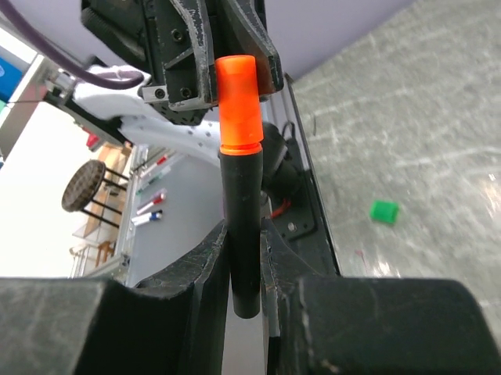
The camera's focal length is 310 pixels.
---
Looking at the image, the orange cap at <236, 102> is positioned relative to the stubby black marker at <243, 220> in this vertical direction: up.
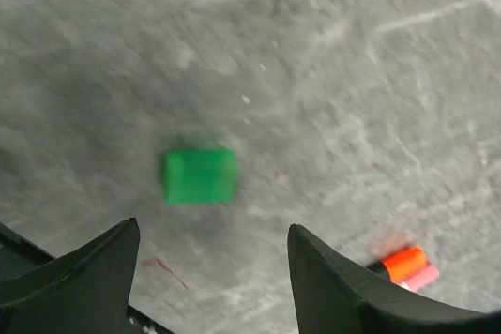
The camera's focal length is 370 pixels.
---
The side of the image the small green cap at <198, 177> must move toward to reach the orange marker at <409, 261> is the right.
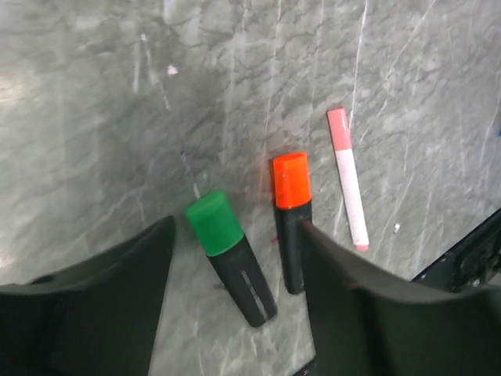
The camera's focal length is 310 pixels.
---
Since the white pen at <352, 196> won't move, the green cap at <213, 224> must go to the right in the image to meet it.
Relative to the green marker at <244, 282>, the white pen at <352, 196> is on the right in the image.
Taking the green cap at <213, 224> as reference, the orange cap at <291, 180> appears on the right side in the photo.
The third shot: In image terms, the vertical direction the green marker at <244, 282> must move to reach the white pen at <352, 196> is up.
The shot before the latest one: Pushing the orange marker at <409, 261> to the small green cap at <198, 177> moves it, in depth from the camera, closer
